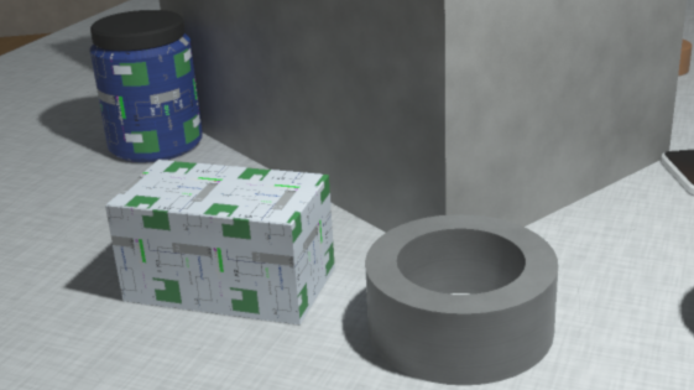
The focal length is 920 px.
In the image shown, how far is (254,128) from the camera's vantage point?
2.558ft

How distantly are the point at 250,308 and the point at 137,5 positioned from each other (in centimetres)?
82.7

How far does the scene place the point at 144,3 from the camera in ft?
4.287

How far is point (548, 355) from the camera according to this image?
20.82 inches

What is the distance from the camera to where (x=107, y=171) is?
79.4 centimetres

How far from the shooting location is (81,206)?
0.737 m

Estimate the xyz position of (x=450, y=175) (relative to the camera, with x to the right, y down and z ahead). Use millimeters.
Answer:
(68, -13, 598)

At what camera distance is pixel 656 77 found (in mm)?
713

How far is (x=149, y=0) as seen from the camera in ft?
4.325

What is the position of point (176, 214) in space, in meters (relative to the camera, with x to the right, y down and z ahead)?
(-0.104, 0.012, 0.561)

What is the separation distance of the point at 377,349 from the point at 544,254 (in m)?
0.114

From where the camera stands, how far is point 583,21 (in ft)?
2.075

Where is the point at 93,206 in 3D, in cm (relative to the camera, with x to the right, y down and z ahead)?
(-20.1, 0.9, 73.6)

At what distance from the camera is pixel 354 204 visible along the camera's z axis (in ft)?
2.274

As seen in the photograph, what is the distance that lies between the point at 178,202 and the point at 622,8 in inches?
13.59
